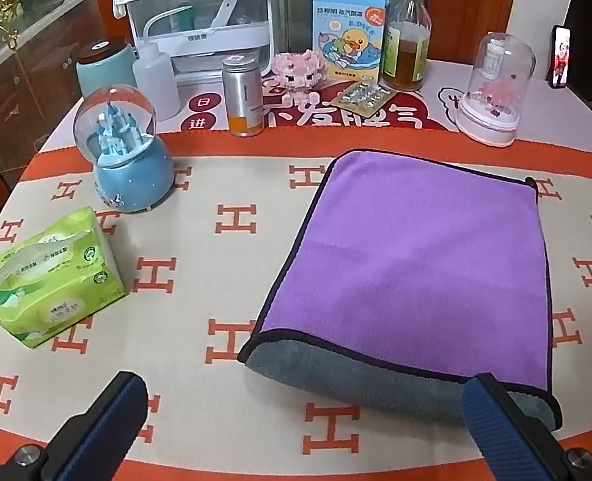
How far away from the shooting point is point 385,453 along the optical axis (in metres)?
0.265

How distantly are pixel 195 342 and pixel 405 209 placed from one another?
27.3 centimetres

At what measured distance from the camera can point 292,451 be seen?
10.62 inches

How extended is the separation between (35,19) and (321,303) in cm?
95.2

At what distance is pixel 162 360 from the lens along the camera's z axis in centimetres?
32.0

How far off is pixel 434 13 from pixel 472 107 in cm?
33.0

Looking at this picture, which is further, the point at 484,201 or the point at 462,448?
the point at 484,201

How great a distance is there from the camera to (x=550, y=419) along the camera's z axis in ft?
0.812

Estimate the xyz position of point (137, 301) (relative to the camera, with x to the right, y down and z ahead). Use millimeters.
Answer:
(-164, 60, 361)

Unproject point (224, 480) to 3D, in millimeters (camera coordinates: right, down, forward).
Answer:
(-58, 190, 253)

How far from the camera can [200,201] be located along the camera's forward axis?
447mm

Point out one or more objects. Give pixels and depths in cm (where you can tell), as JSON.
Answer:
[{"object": "glass dome", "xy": [496, 91]}, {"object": "blue snow globe", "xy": [126, 155], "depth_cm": 39.2}, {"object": "can", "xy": [245, 94], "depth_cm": 48.0}, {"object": "purple towel", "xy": [420, 271], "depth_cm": 37.2}, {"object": "green tissue pack", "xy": [59, 277], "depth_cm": 30.8}]

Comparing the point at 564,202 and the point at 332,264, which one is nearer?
the point at 332,264

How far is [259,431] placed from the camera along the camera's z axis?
281mm

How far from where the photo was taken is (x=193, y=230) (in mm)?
419

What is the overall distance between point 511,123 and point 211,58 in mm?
519

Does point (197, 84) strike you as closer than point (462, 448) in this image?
No

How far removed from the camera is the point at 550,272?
0.374 meters
